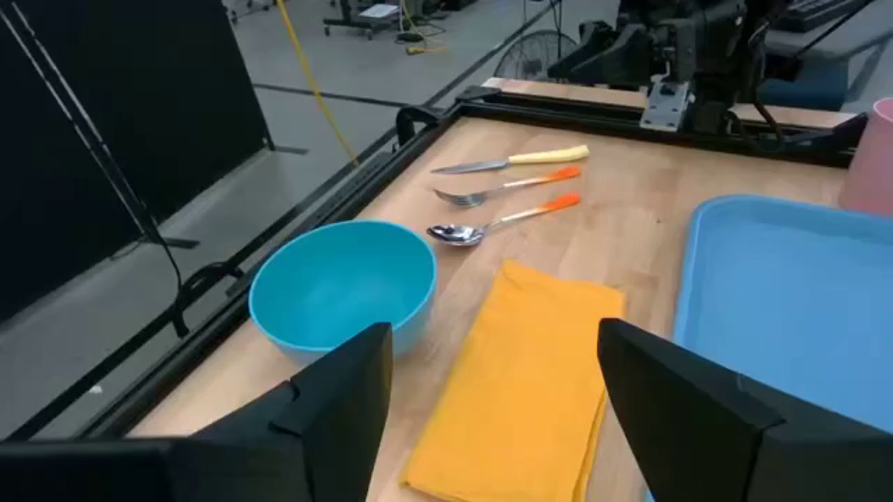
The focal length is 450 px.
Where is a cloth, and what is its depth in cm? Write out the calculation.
Position in the image: (509, 437)
Endpoints: (453, 373), (603, 414)
Size in the image = sqrt((603 - 453)**2 + (414 - 373)**2) = 156 px
True size ~ 11.7 cm
Depth = focal length * true size / size in the image = 450 * 11.7 / 156 = 33.8 cm
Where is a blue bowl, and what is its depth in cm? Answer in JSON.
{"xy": [349, 278], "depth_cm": 42.6}
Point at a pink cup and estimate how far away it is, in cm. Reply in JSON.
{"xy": [867, 194], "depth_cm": 46.8}
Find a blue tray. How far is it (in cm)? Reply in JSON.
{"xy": [786, 304], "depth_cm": 39.6}
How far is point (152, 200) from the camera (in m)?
1.949
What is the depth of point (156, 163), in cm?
194.8
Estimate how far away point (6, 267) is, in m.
1.540
